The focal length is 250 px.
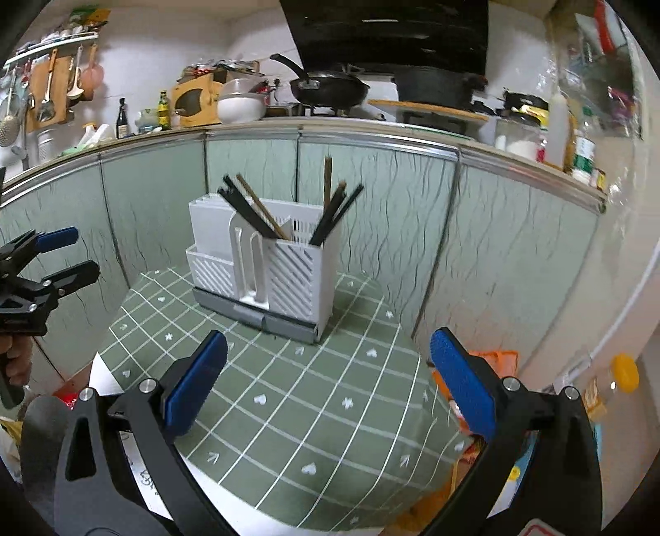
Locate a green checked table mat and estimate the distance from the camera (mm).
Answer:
(297, 396), 291 mm

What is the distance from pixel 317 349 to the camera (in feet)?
1.202

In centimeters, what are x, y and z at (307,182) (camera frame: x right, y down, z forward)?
(-6.0, -24.1, 73.3)

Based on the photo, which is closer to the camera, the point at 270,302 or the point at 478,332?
the point at 270,302

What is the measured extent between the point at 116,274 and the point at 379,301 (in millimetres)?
856

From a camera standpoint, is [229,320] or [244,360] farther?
[229,320]

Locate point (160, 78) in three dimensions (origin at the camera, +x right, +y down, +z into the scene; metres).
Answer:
(-0.934, -1.041, 0.897)

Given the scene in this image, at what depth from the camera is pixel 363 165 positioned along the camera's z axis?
2.083 ft

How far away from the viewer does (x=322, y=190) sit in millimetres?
721

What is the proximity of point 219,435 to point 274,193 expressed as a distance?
72.0 centimetres

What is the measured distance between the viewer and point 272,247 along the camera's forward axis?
12.35 inches

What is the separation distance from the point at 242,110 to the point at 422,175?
64.4 cm

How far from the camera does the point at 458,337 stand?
2.252 feet

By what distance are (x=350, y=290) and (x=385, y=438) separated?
0.986 feet

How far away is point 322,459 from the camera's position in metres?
0.218

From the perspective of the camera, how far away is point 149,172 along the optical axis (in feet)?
2.234

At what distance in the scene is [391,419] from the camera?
26.1 centimetres

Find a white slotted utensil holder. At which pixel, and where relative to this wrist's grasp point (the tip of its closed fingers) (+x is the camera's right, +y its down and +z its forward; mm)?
(264,264), offset (-84, -35, 202)
